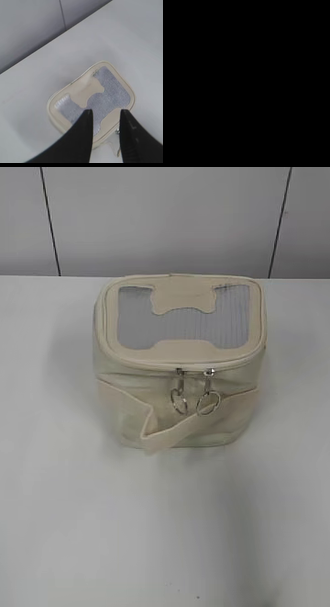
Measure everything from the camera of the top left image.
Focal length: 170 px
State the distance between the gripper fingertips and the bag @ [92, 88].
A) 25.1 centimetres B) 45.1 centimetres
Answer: A)
